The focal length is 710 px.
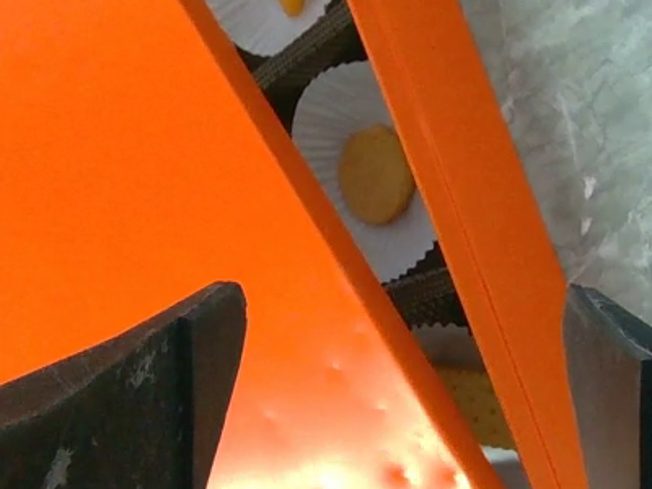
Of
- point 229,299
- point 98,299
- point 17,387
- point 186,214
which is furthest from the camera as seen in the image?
point 98,299

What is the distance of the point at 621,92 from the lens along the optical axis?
0.764 ft

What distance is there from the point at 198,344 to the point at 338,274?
0.331 ft

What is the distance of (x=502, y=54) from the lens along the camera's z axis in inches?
10.42

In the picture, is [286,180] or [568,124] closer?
[286,180]

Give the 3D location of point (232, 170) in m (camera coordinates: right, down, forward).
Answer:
(-0.029, -0.024, 0.231)

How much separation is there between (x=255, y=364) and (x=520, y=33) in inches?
6.05

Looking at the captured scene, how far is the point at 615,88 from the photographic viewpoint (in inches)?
9.22

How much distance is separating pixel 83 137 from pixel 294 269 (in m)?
0.09

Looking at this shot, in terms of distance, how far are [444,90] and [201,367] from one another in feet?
0.50

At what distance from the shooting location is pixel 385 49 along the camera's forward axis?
0.764 feet

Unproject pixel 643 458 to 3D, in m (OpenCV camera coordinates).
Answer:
(0.042, 0.028, 0.089)

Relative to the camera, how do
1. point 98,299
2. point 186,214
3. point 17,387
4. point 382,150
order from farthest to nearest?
point 382,150 → point 98,299 → point 186,214 → point 17,387

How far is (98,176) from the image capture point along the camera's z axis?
253mm

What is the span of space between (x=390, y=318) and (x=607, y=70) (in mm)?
115

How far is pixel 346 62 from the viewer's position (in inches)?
11.47

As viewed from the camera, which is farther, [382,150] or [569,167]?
[382,150]

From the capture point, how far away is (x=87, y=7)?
9.54 inches

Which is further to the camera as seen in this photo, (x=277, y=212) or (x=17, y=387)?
(x=277, y=212)

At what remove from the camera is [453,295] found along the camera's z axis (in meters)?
0.26

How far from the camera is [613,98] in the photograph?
236mm

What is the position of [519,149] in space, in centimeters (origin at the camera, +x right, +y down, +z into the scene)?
(7.6, -3.7, 26.8)

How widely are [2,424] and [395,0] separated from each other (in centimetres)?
20.0
